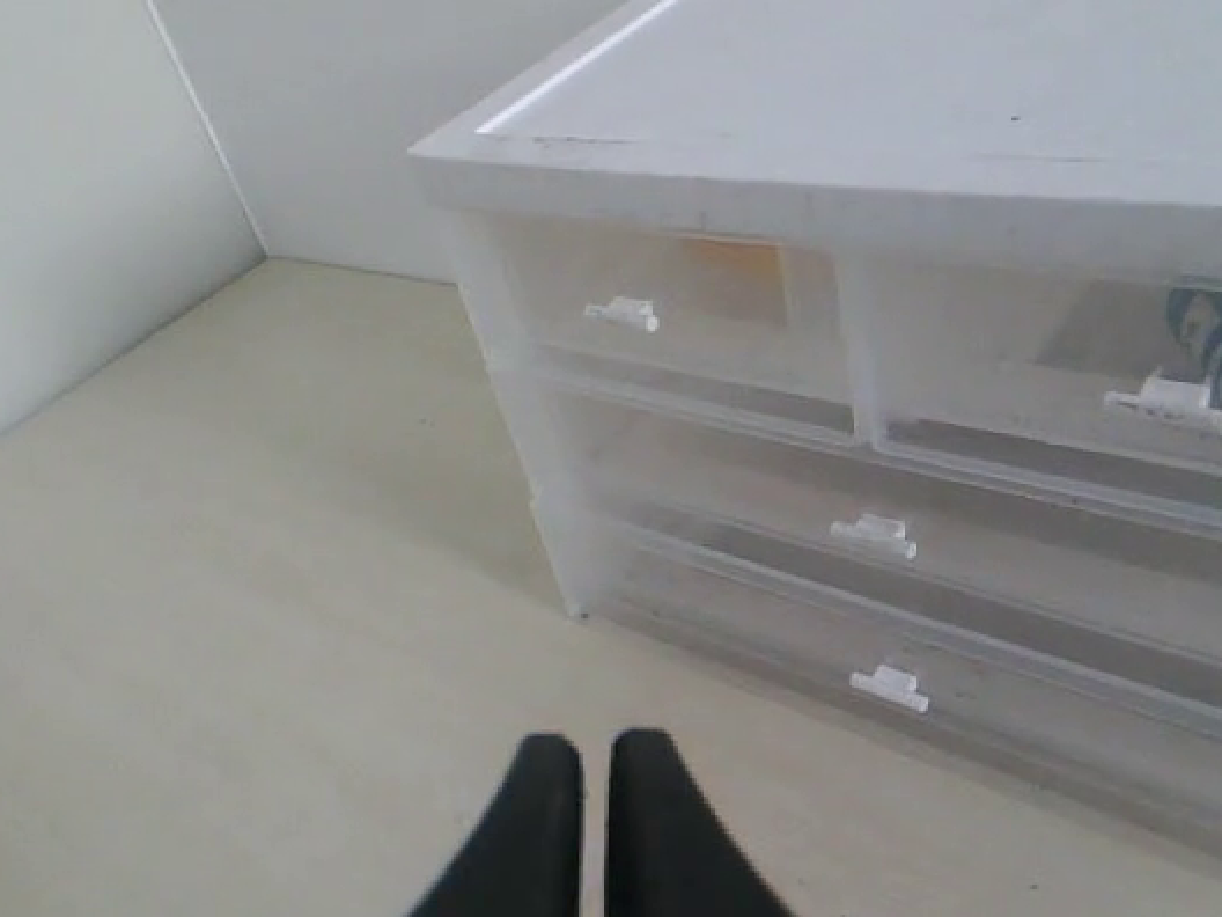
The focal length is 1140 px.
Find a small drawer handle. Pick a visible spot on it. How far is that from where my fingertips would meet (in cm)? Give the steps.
Where the fingertips would meet: pixel (594, 809), depth ≈ 12.0 cm
Small drawer handle: pixel (889, 684), depth ≈ 44.8 cm
Forward = object depth − fingertip depth = 44.8 − 12.0 = 32.8 cm
Right of the fingertips ≈ 11.4 cm
Down from the fingertips ≈ 3.8 cm
Total distance = √(forward² + right² + down²) = √(32.8² + 11.4² + 3.8²) = 34.9 cm
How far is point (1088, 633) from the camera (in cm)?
37.2
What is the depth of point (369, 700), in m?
0.56
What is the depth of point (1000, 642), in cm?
39.8
